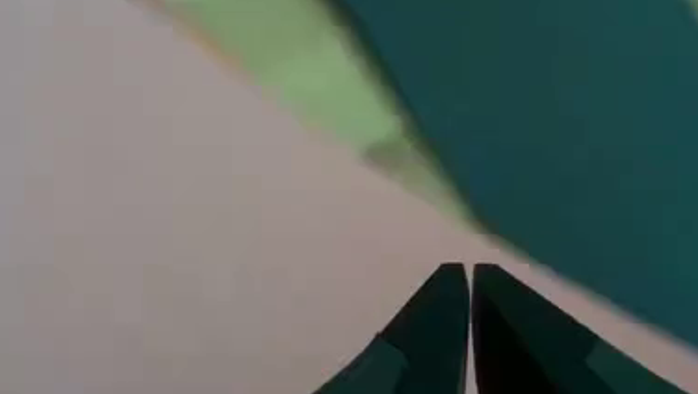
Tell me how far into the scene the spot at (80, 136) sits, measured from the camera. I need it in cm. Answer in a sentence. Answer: The spot at (80, 136) is at a depth of 20.7 centimetres.
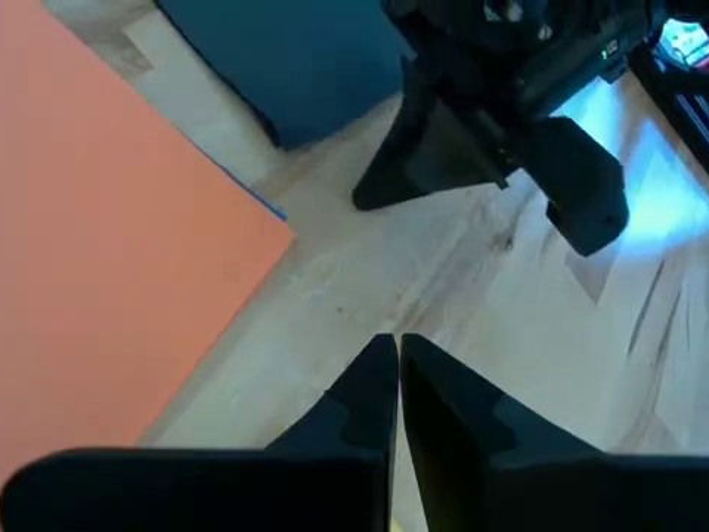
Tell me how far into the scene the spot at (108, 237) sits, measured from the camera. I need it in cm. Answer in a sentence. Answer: The spot at (108, 237) is at a depth of 19.8 centimetres.
